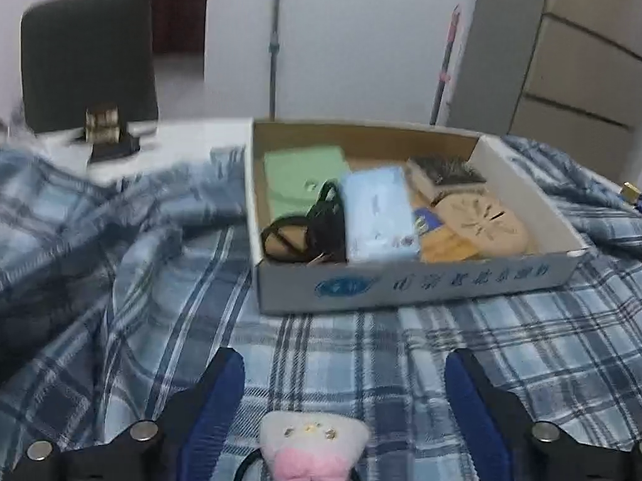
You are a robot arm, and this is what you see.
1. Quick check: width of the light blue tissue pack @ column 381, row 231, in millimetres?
42 mm
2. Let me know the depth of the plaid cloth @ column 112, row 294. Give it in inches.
7.0 in
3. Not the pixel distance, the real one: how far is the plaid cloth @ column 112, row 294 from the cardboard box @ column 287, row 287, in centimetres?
9.6 cm
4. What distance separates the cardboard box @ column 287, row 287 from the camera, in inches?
8.0 in
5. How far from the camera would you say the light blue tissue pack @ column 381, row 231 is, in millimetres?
225 mm
